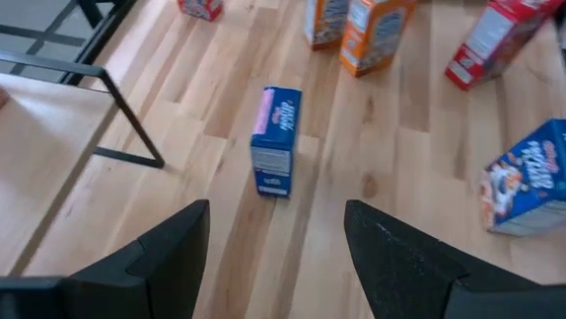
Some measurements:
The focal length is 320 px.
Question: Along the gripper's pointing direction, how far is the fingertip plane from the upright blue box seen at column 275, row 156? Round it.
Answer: Approximately 20 centimeters.

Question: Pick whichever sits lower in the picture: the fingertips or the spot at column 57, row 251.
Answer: In the picture, the spot at column 57, row 251 appears lower than the fingertips.

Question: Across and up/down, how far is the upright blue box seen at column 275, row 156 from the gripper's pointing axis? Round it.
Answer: Right: 1 centimeter; down: 5 centimeters.

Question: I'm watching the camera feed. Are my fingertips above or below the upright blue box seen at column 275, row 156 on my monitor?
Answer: The fingertips appear below the upright blue box seen at column 275, row 156 in the camera image.

